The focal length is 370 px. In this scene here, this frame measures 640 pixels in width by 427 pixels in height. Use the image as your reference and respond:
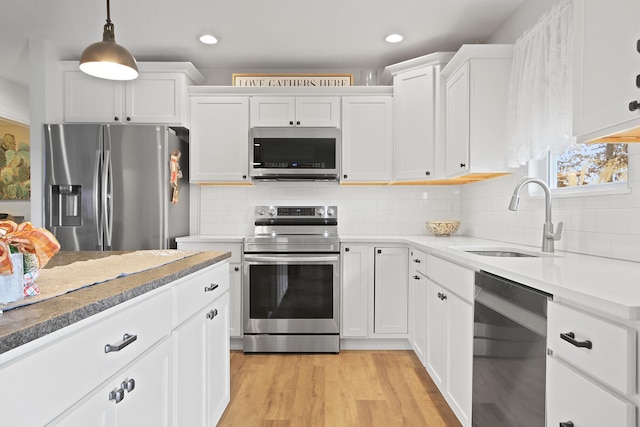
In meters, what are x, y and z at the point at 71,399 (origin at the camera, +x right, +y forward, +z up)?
(-0.54, 0.79, -0.40)

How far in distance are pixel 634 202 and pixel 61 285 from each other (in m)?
2.14

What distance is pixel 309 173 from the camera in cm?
329

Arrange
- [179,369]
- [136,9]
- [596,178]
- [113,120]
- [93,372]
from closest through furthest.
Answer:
[93,372], [179,369], [596,178], [136,9], [113,120]

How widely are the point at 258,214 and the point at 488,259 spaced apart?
235 cm

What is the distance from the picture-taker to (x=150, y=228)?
300 cm

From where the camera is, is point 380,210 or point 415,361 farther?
point 380,210

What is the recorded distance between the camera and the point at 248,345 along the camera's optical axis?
3018 millimetres

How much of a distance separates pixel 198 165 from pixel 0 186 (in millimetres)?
3503

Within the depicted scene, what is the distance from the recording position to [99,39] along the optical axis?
123 inches

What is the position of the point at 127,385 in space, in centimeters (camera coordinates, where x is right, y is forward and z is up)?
(-53, 102, -48)

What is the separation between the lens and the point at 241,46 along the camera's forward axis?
3168 mm

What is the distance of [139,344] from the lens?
1.10 meters

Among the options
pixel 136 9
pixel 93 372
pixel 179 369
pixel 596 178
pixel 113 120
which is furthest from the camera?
pixel 113 120

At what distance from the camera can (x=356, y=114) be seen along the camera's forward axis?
3.30 metres

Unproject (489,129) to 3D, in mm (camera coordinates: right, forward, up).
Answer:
(1149, 2484, 569)

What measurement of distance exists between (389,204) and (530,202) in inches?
56.5

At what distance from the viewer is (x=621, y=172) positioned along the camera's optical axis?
5.60ft

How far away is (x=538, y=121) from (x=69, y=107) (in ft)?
11.9

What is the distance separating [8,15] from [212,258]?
2.70m

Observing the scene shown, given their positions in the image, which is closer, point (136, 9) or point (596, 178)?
point (596, 178)

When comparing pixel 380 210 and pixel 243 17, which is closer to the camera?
pixel 243 17

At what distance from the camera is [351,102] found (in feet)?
10.8
